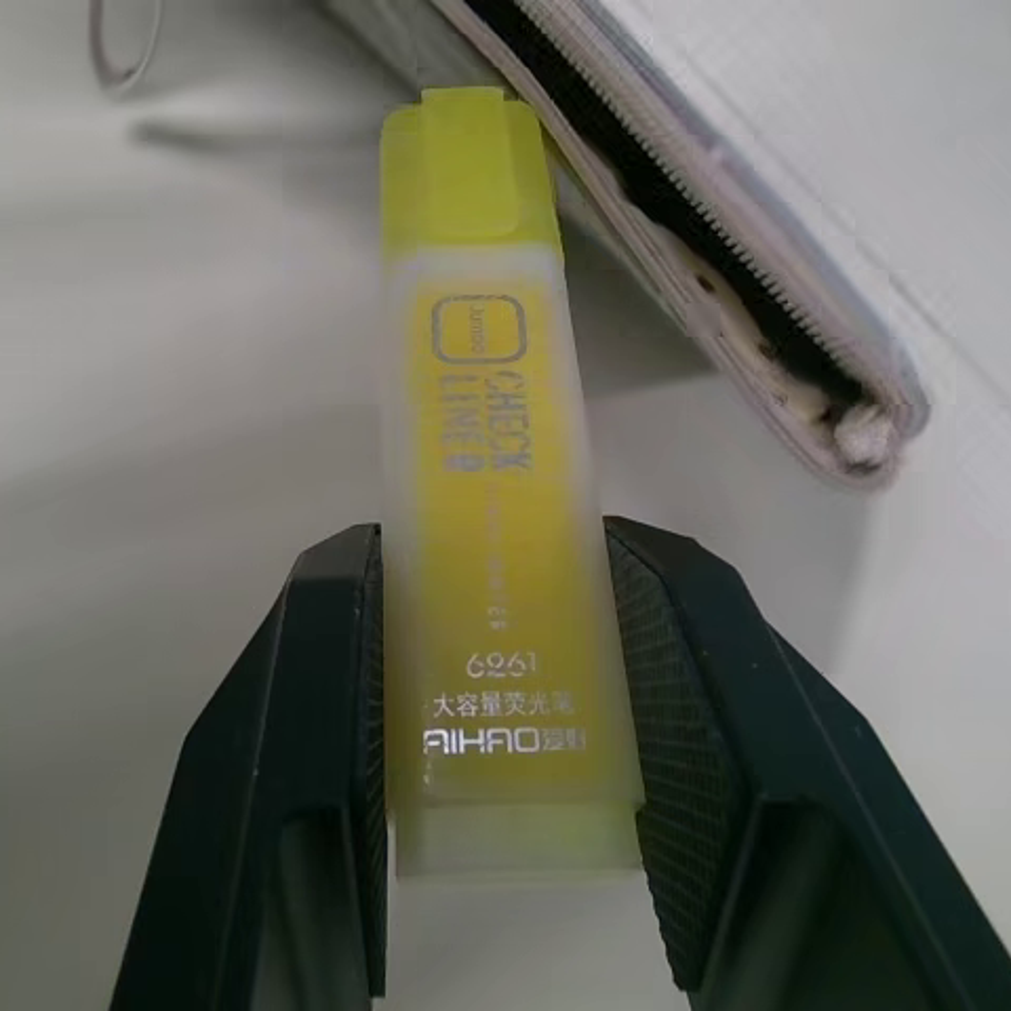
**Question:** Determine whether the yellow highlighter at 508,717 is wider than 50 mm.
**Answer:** No.

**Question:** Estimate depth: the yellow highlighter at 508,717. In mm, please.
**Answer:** 77 mm.

